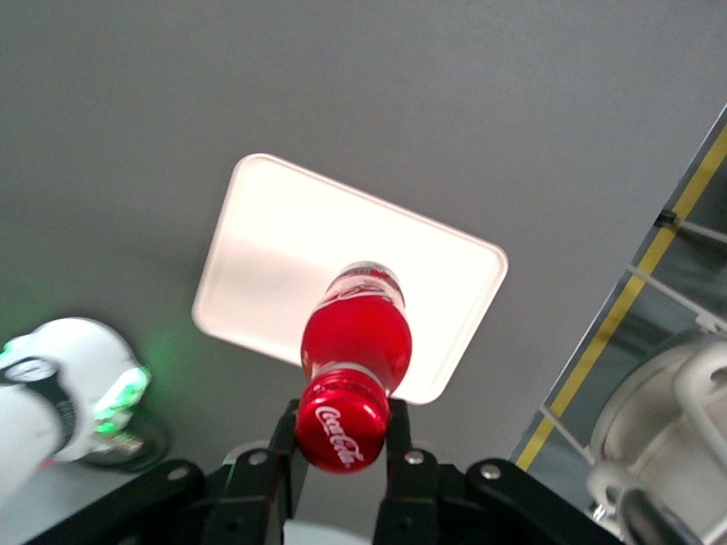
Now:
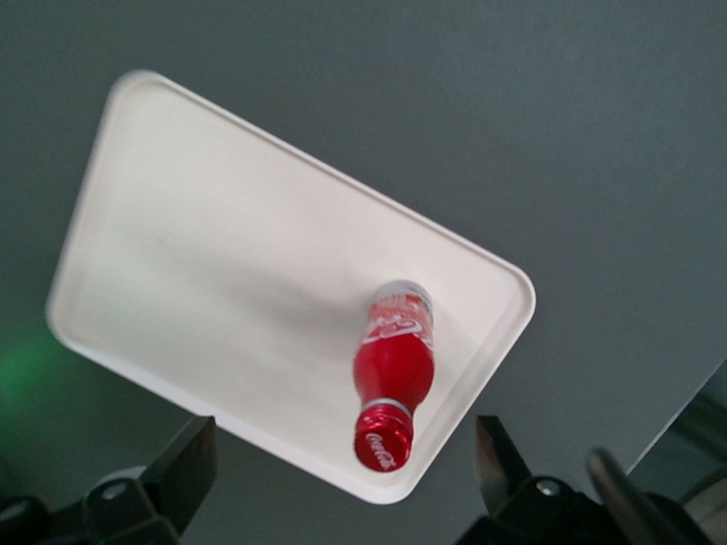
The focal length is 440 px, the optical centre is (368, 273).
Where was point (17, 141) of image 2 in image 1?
[166, 202]
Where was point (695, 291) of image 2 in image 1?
[599, 247]
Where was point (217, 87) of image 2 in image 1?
[301, 156]
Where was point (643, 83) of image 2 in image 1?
[557, 132]
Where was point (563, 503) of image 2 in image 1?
on the gripper
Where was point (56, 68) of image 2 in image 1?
[192, 154]
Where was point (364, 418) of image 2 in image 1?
moved
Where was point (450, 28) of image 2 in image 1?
[444, 110]
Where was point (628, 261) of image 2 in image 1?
[560, 235]
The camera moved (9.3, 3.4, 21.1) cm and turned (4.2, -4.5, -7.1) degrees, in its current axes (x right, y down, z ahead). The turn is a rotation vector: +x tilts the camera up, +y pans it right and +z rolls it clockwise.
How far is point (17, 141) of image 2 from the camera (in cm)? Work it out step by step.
Same point in image 1: (166, 202)
Lens distortion: small
With the camera's turn undone = (166, 202) rotated by (-4.2, 4.5, 7.1) degrees = (216, 215)
Disparity in x = 216 − 17 = 199 px
Pixels from centre = 216 − 368 = -152 px
Depth = (focal length × move right − pixels from centre × move ahead) ÷ disparity = (440 × 9.3 − (-152) × 21.1) ÷ 199 = (4092 − (-3207.2)) ÷ 199 = 7299.2 ÷ 199 = 36.7 cm
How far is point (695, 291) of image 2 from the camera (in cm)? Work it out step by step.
Same point in image 1: (599, 247)
Lens distortion: small
With the camera's turn undone = (599, 247) rotated by (-4.2, 4.5, 7.1) degrees = (645, 311)
Disparity in x = 645 − 695 = -50 px
Pixels from centre = 645 − 368 = 277 px
Depth = (focal length × move right − pixels from centre × move ahead) ÷ disparity = (440 × 9.3 − 277 × 21.1) ÷ (-50) = (4092 − 5844.7) ÷ (-50) = -1752.7 ÷ (-50) = 35.1 cm
